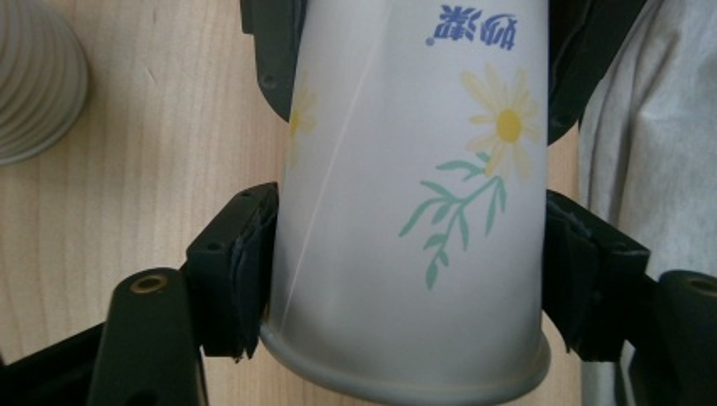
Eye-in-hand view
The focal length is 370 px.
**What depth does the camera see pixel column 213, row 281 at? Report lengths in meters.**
around 0.066 meters

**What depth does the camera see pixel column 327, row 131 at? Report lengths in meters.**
around 0.065 meters

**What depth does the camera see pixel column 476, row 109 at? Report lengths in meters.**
around 0.062 meters

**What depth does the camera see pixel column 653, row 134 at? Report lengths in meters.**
around 0.166 meters

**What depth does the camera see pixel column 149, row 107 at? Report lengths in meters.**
around 0.155 meters

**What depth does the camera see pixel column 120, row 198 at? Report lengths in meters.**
around 0.150 meters

